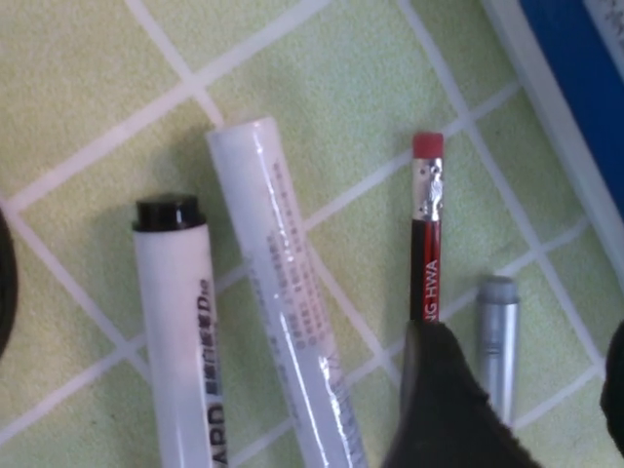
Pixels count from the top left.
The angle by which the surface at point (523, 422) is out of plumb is 90 deg.
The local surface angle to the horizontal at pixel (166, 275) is 8 deg.
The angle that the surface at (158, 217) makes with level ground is 17 deg.
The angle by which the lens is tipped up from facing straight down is 16 deg.
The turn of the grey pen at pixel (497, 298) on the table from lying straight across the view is 86 deg.
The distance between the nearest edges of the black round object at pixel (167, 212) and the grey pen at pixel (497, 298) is 2.8 in.
